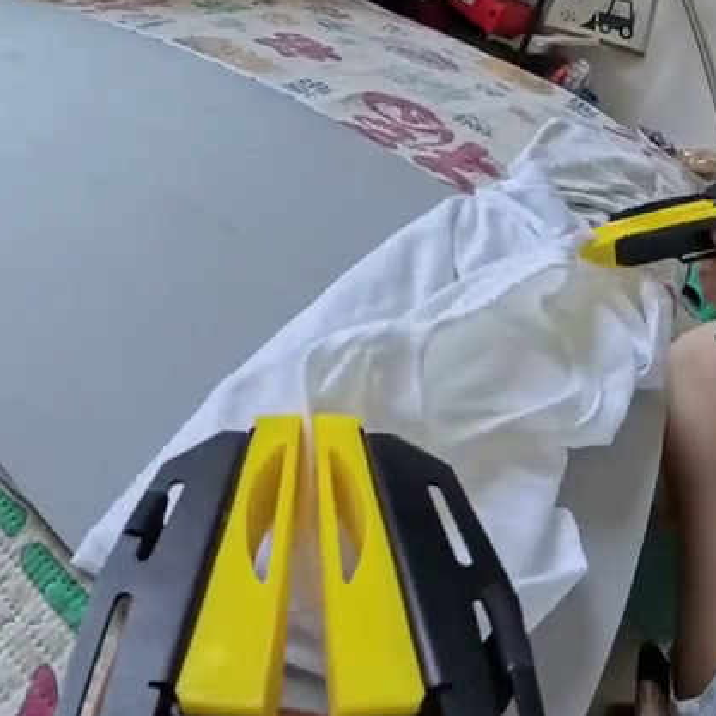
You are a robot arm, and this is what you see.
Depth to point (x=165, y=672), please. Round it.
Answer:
6 cm
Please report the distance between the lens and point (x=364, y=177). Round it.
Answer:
44 cm
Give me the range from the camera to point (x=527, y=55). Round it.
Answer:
174 cm
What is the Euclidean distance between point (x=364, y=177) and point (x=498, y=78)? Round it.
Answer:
80 cm
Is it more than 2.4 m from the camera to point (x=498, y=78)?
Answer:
no
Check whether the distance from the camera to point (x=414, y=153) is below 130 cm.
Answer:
yes
